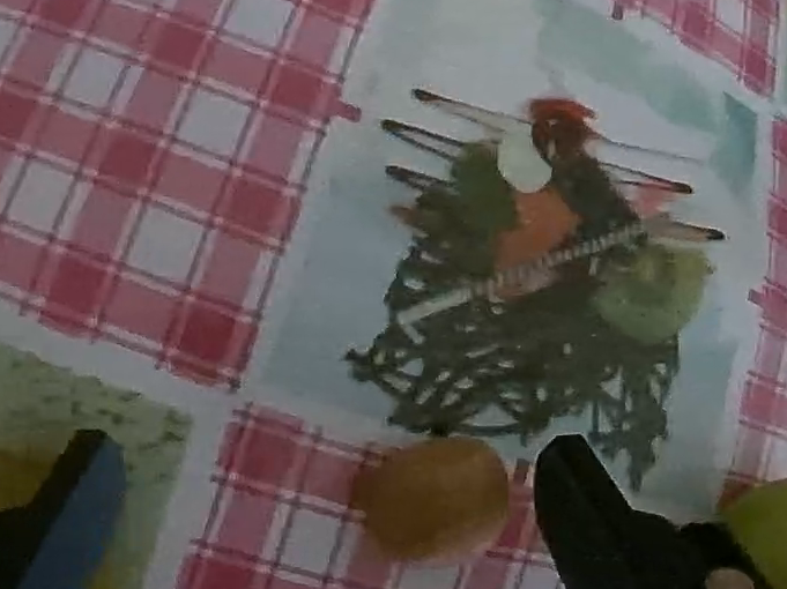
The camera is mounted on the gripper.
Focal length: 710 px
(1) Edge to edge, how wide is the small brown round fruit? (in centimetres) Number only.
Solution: 2.9
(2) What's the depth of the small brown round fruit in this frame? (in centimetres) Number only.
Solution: 11.3
